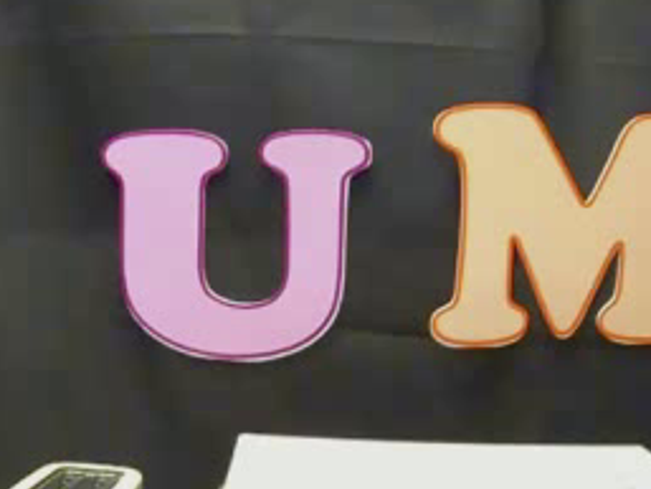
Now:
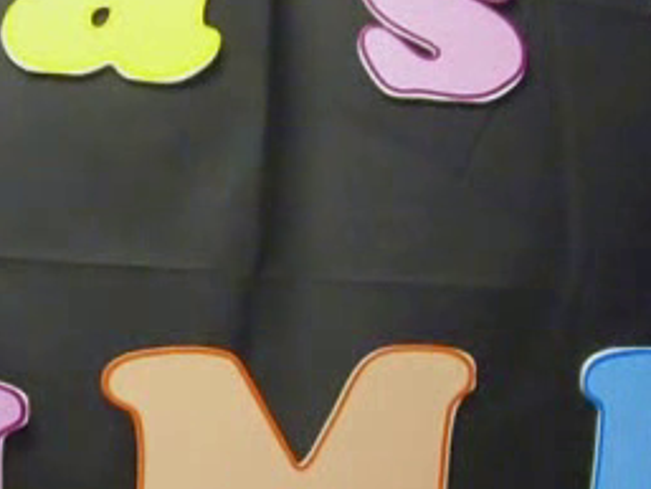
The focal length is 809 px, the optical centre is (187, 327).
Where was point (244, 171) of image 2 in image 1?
out of view
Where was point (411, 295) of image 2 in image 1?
out of view
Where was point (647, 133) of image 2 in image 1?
out of view
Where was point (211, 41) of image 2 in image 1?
out of view
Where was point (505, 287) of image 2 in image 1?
out of view
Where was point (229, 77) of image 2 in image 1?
out of view
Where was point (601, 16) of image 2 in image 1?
out of view
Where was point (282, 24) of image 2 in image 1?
out of view
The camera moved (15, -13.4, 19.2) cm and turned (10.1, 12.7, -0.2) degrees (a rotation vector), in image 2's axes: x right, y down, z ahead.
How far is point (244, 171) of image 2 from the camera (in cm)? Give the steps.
Match in image 1: out of view, so can't triangulate
Depth by eye ≈ 76.2 cm
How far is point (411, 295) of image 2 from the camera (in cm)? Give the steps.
Match in image 1: out of view, so can't triangulate
Depth by eye ≈ 73.9 cm
